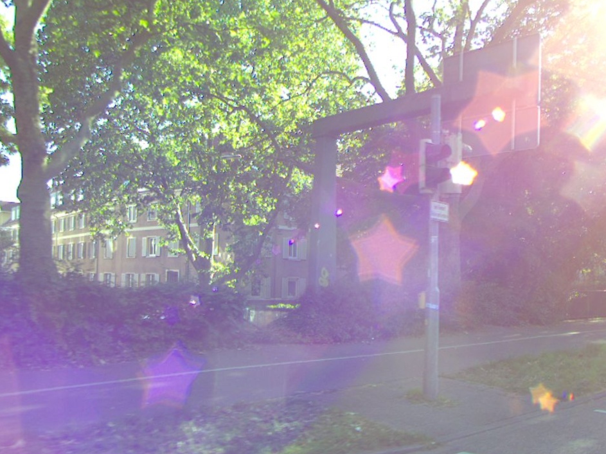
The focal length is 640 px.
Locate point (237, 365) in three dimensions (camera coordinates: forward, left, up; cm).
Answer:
(907, 96, -192)

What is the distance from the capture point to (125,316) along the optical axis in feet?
32.7

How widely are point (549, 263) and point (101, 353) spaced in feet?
52.0

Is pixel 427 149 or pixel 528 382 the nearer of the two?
pixel 427 149

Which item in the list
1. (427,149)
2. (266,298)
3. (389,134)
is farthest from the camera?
(266,298)

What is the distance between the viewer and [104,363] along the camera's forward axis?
28.0 ft

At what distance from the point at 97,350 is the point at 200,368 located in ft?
6.09

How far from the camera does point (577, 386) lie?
895 centimetres

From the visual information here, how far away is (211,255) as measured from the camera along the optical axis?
38700 mm

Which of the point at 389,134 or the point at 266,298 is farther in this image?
the point at 266,298

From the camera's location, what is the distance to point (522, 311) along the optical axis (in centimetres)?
1818

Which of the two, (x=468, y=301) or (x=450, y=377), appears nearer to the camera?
(x=450, y=377)

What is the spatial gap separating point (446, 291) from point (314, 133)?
489cm

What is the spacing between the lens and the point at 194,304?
10.8 meters

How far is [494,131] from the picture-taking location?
1201 centimetres

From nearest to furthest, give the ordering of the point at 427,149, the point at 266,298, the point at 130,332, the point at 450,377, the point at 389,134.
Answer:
the point at 427,149 → the point at 450,377 → the point at 130,332 → the point at 389,134 → the point at 266,298

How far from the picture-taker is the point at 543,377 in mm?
9524

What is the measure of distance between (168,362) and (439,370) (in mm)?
4016

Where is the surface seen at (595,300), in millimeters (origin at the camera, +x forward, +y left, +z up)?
(28634, -12355, -3060)

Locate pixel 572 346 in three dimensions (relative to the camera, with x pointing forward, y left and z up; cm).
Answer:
(1250, -503, -218)

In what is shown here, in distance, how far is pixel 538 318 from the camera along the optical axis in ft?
65.4

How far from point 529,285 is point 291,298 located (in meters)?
9.54

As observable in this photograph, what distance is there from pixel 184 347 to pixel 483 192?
1208cm
